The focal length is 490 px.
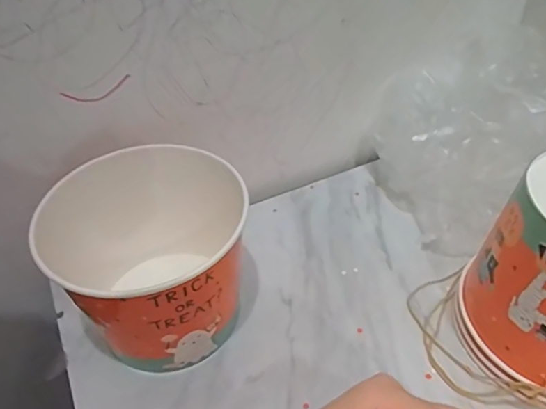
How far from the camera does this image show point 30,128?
16.97 inches

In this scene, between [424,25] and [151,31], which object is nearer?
[151,31]

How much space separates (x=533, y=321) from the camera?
1.173 feet

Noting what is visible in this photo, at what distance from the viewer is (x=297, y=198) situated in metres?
0.582

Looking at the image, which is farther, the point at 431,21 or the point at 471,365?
the point at 431,21

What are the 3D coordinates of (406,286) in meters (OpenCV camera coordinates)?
(0.131, 0.081, 0.483)

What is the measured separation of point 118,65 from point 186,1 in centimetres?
8.0

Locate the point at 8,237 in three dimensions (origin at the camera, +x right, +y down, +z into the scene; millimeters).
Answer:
(-261, 33, 487)

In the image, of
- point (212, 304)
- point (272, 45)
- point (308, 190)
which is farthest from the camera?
point (308, 190)

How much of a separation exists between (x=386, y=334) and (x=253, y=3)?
1.046ft

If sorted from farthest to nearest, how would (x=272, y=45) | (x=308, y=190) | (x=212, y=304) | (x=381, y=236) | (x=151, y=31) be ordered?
(x=308, y=190), (x=381, y=236), (x=272, y=45), (x=151, y=31), (x=212, y=304)

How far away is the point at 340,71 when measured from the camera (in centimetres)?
53.0

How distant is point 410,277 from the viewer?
19.33 inches

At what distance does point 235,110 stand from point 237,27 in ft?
0.270

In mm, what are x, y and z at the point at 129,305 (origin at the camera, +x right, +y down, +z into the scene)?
(-100, 70, 342)

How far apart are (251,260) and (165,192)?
11.1 cm

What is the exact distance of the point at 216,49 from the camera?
0.450 meters

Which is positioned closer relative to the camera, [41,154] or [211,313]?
[211,313]

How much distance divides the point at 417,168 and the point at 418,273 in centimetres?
11.0

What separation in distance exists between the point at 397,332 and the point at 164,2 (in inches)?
13.81

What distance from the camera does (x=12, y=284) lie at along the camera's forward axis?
0.518 m

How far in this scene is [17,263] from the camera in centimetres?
50.7

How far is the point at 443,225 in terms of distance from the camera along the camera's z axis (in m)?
0.496
